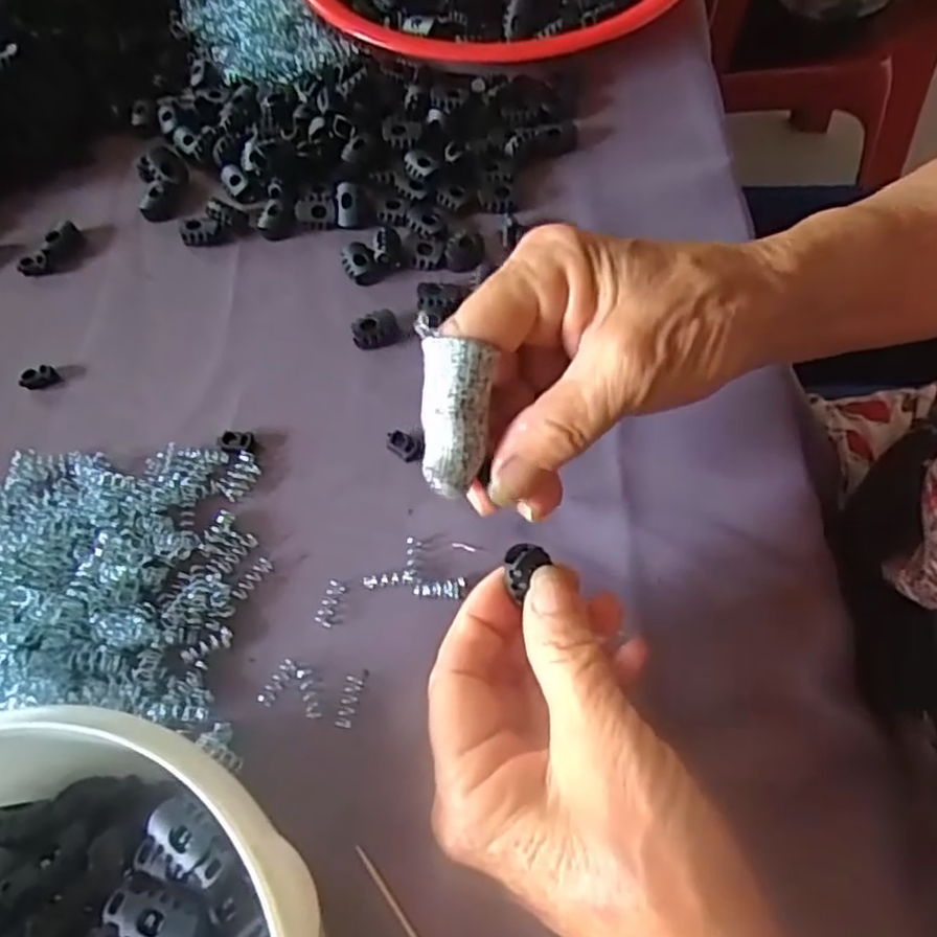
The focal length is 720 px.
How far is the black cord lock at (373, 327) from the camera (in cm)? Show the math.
Endpoints: (352, 337), (399, 324)
True span ~ 2.3 cm
Apparent span = sqrt((399 - 352)**2 + (337 - 324)**2) = 49 px
Distance from the camera = focal length * true span / apparent span = 720 * 2.3 / 49 = 33.8 cm
